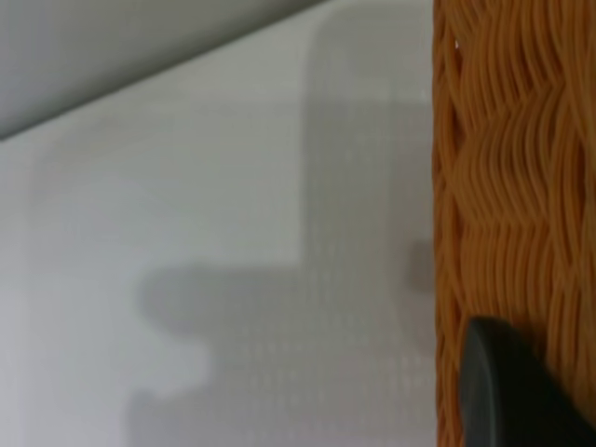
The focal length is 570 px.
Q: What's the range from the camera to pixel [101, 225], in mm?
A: Around 288 mm.
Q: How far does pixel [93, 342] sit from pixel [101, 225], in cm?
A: Close to 5.7 cm.
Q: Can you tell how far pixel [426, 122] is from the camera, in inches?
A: About 12.1 in.
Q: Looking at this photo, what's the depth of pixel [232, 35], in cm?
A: Roughly 31.8 cm.
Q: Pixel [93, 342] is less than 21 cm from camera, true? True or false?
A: false
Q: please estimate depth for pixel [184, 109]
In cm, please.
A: Depth: 30.4 cm.
